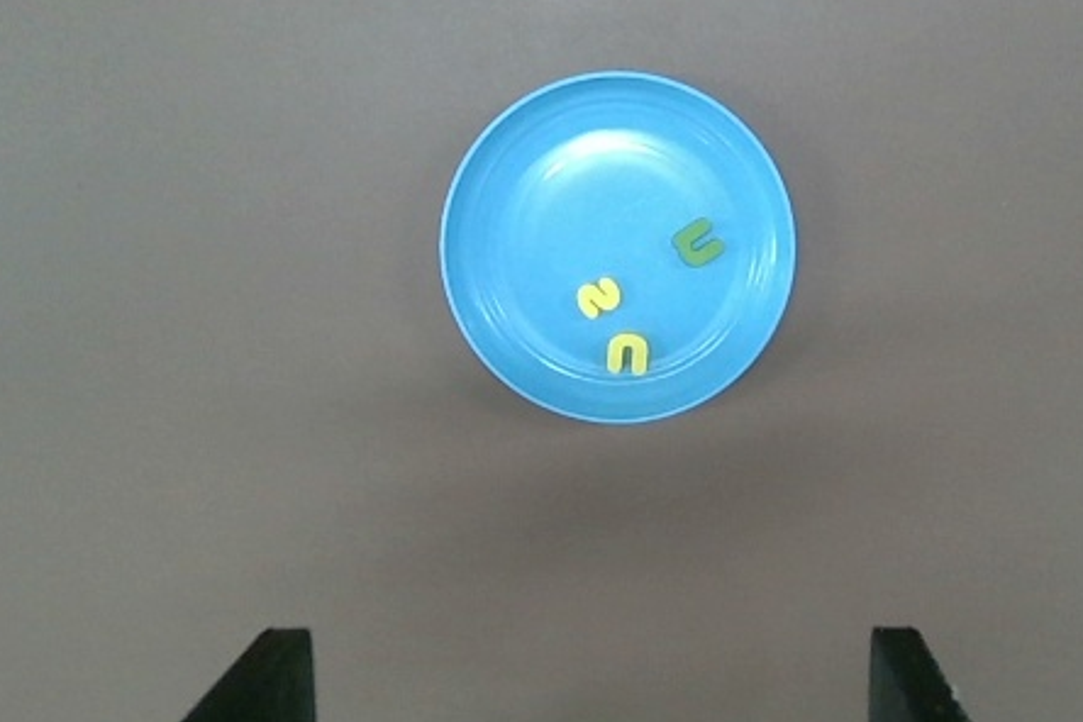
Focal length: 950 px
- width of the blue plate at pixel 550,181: 7.8 inches
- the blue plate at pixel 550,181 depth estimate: 21.2 inches
